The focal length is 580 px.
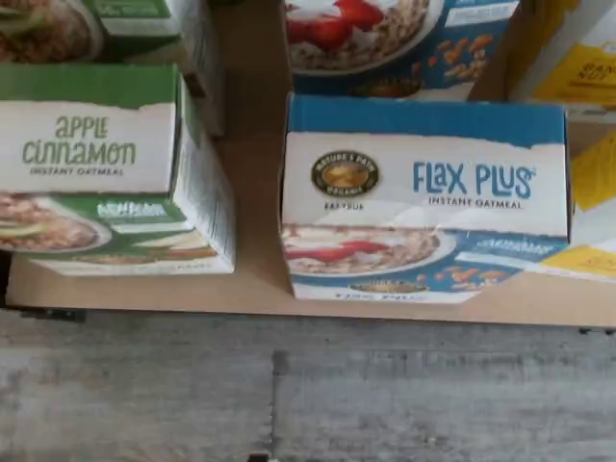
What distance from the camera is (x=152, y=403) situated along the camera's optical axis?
0.510 meters

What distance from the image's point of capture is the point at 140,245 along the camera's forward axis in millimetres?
325

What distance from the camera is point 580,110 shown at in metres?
0.438

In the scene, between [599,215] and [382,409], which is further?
[382,409]

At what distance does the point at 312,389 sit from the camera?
51.0 cm

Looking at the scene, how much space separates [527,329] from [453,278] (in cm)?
22.0

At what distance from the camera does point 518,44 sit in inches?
18.33

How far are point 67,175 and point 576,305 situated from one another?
369 mm

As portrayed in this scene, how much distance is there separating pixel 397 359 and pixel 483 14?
1.012ft

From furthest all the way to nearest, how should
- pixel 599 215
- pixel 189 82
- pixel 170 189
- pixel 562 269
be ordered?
pixel 562 269
pixel 189 82
pixel 599 215
pixel 170 189

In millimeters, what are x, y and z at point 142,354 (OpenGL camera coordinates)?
(-154, -100, -517)

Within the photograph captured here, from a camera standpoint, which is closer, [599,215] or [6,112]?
[6,112]

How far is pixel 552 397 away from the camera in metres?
0.506

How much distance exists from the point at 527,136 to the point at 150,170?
0.164 meters

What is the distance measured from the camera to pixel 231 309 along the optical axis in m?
0.445

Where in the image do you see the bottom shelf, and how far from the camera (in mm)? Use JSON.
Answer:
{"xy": [261, 290], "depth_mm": 446}

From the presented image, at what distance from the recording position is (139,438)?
505mm

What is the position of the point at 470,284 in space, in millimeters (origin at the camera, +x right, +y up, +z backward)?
(91, -25, -345)
